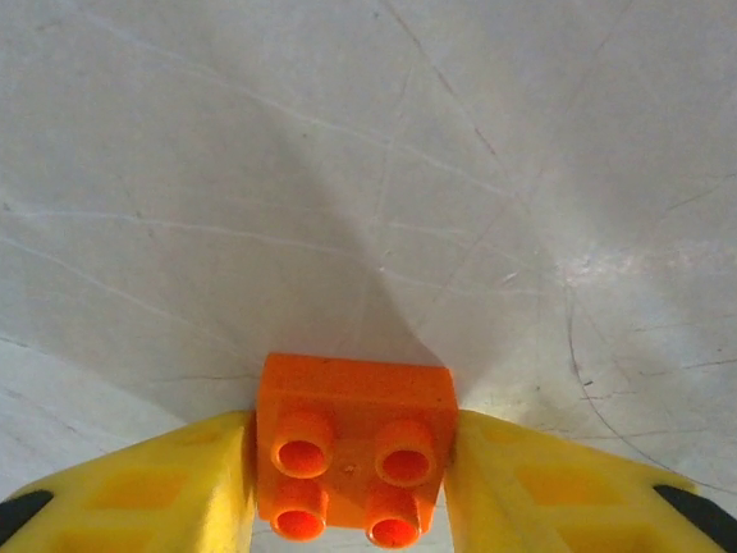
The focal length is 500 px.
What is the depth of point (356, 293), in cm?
8.0
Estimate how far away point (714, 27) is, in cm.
6.1
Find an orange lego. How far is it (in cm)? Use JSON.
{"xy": [356, 434], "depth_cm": 8.0}
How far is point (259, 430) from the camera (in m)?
0.081
